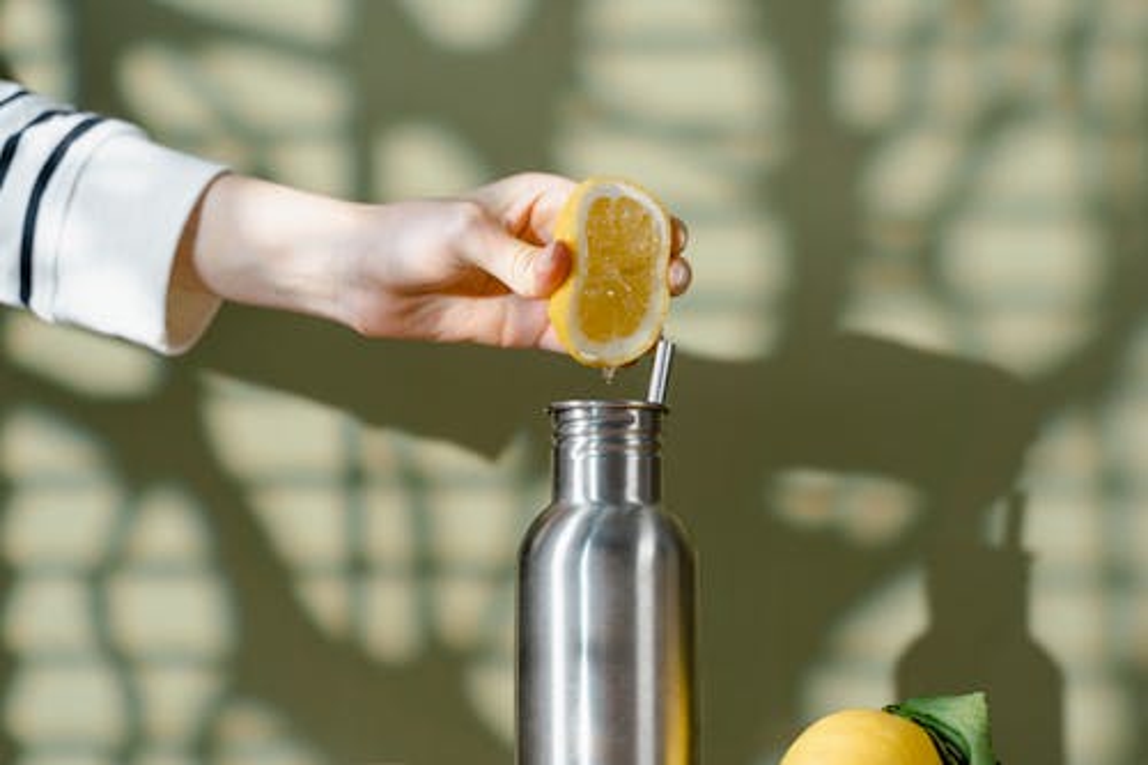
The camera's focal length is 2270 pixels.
Any idea how far the whole lemon at (862, 740) is from the cut lemon at (611, 272)? (in cm)
22.9
Give me a length estimate for the bottle mouth at (604, 405). (in cm)
5.2
If you measured the cut lemon at (611, 272) with a tape, what would you get along its longest side? (in cm)
8.1
